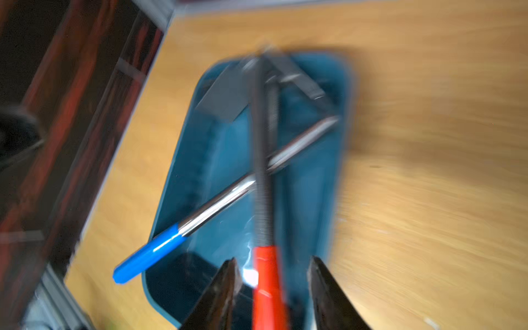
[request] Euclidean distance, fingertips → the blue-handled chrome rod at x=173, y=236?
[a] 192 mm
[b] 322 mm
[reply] a
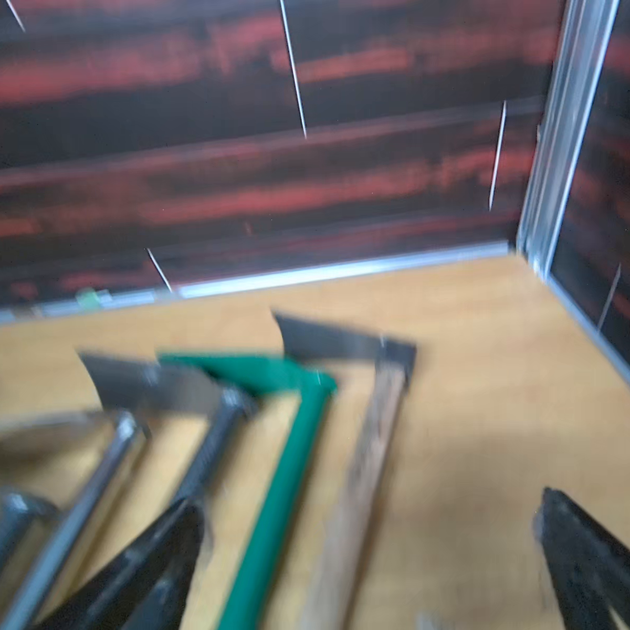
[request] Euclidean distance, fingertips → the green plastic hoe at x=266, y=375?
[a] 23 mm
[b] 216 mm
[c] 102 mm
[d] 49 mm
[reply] b
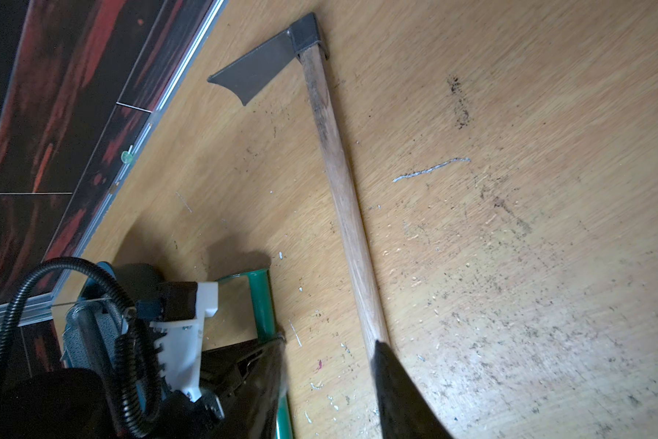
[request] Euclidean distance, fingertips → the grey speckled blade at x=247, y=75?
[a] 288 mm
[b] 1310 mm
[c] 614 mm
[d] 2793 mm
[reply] a
